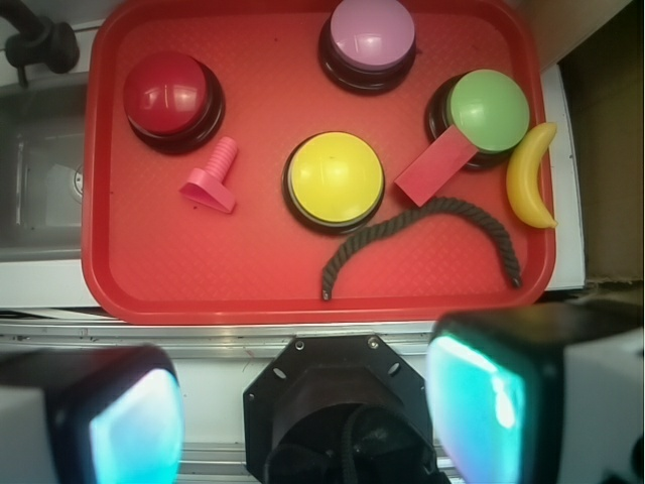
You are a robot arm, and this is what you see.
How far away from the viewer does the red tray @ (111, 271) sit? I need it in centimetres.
Roughly 29.6 cm from the viewpoint.
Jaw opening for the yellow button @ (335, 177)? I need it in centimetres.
I'd say 8.1 cm.
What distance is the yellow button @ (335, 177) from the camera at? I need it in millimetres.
I'd estimate 267 mm.
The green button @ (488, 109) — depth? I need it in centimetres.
Somewhere near 26.9 cm.
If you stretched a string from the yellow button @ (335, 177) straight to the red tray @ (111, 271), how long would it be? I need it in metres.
0.217 m
